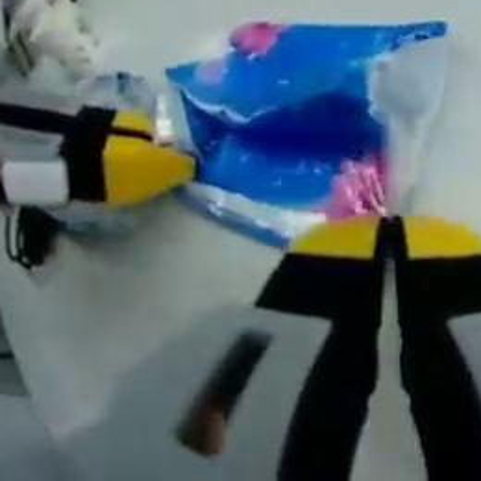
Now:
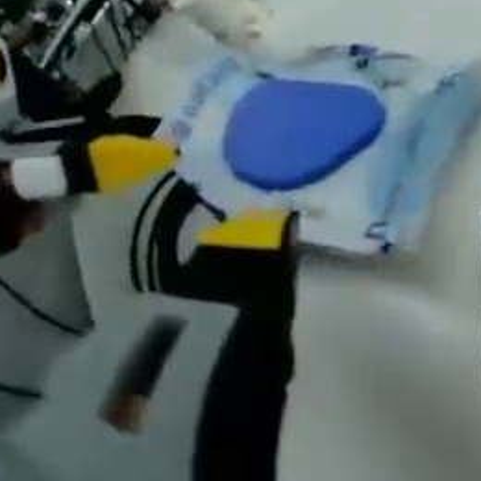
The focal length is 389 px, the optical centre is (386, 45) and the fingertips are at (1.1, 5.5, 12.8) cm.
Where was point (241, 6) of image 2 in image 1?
[72, 38]
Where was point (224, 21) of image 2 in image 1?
[63, 50]
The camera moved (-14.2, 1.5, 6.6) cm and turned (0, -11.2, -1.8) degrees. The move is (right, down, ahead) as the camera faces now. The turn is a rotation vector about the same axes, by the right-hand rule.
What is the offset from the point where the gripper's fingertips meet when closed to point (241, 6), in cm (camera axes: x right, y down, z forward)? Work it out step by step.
In image 1: (72, 38)
Lens distortion: too large to triangulate
Estimated depth ≈ 29.6 cm
Right of the camera ≈ -11.7 cm
Down from the camera ≈ -3.1 cm
Offset = (right, down, depth) - fingertips = (-11.7, -3.1, 29.6) - (1.1, 5.5, 12.8) = (-12.8, -8.6, 16.8) cm
Is that point where the fingertips would close? no
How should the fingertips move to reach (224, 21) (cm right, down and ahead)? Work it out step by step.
In image 1: (63, 50)
Lens distortion: too large to triangulate
Estimated depth ≈ 28.8 cm
Right of the camera ≈ -12.8 cm
Down from the camera ≈ -1.9 cm
Offset = (right, down, depth) - fingertips = (-12.8, -1.9, 28.8) - (1.1, 5.5, 12.8) = (-13.9, -7.4, 16.0) cm
Is that point where the fingertips would close? no
